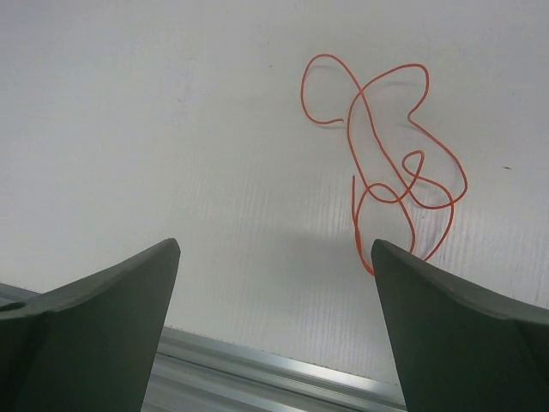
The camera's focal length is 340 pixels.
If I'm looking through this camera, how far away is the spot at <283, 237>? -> Looks like 30.5 cm.
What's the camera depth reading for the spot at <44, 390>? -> About 7.0 cm.
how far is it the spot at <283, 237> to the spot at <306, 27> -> Roughly 19.3 cm.
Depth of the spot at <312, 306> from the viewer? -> 29.5 cm or so.
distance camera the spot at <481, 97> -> Approximately 27.1 cm.
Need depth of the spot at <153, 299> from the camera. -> That's 12.3 cm.
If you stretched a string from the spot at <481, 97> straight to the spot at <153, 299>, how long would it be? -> They're about 28.0 cm apart.
